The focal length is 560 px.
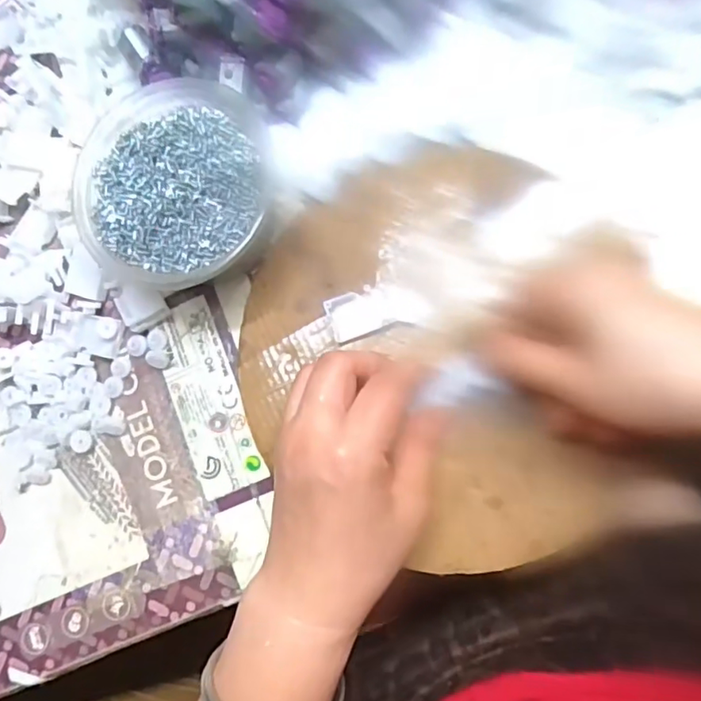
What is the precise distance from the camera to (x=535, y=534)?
288mm

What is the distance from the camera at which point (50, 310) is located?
32.7 cm

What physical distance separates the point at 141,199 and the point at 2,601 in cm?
24.1

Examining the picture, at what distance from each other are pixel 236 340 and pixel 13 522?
0.17m

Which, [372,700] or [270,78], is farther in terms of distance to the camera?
[372,700]

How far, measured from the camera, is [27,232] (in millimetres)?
346

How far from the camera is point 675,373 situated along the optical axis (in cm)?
22.2

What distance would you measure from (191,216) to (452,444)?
0.597ft

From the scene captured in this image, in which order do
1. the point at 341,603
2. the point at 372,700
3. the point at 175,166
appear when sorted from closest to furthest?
the point at 341,603, the point at 175,166, the point at 372,700

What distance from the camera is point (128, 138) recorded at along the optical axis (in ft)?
0.99

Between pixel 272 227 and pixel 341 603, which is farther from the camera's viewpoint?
pixel 272 227

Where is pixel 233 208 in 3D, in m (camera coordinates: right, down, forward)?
(-0.061, -0.074, 0.295)

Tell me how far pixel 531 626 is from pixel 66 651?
269mm

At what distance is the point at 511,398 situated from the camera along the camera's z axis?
29.8 cm

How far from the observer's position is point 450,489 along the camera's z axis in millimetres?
293

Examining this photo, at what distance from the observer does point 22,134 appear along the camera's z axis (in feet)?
1.13

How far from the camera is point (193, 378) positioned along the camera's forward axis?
0.33 metres

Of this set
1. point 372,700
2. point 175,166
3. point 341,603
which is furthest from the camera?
point 372,700

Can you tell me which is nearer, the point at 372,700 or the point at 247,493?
the point at 247,493

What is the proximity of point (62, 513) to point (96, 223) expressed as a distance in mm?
165

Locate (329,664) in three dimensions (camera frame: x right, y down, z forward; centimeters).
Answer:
(-0.9, 13.9, 24.9)

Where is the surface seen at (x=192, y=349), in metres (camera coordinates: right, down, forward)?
(-0.092, -0.001, 0.329)

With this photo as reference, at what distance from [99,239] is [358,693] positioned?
0.32 meters
